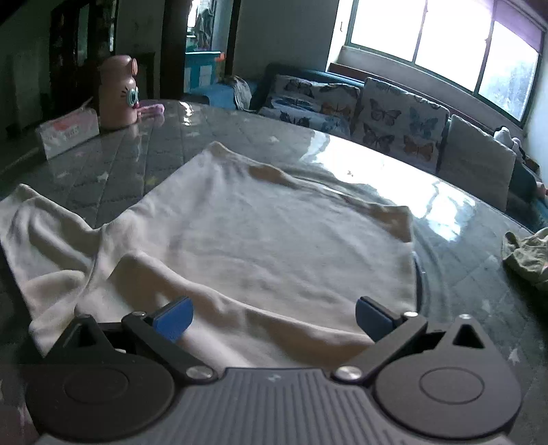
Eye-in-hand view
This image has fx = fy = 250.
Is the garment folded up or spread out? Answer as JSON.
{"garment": "spread out"}
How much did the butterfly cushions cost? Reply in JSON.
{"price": null, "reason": "can't tell from the photo"}
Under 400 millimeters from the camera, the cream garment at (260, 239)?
yep
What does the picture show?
A light-coloured garment lies spread on a dark speckled surface in front of two black gripper fingers, with cushions and a window behind.
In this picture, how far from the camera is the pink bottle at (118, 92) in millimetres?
357 millimeters
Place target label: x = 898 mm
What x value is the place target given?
898 mm
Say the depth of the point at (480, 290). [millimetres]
222 millimeters
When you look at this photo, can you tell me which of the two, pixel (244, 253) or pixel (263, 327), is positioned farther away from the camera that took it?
pixel (244, 253)
